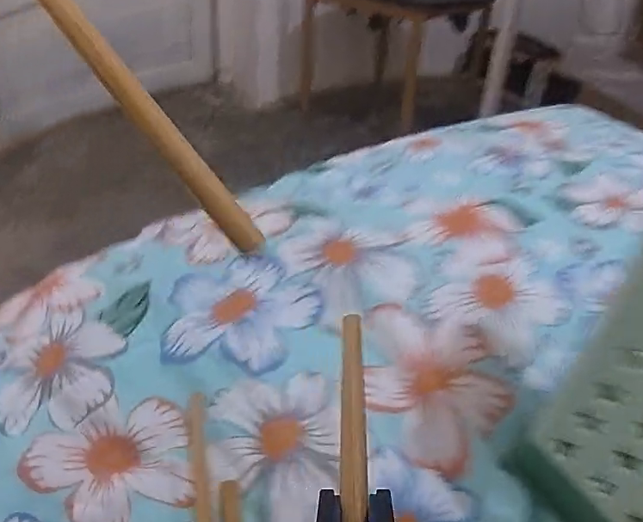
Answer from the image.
If you stretched a string from the spot at 205,408 straight to the spot at 522,193, how long would it be, in m? Answer in a sentence.

Taking depth into account, the spot at 205,408 and the spot at 522,193 are 0.218 m apart.

distance camera the blue floral cloth at 73,382
(Unit: m) Answer in a sentence.

The picture puts the blue floral cloth at 73,382 at a depth of 0.201 m.

What is the depth value of the spot at 205,408, in m? Answer in a sentence.

The spot at 205,408 appears at a camera distance of 0.193 m.

Please compare the spot at 627,438 and the spot at 609,147 and say which is nearer to the camera. Answer in a sentence.

From the camera's viewpoint, the closer of the spot at 627,438 and the spot at 609,147 is the spot at 627,438.

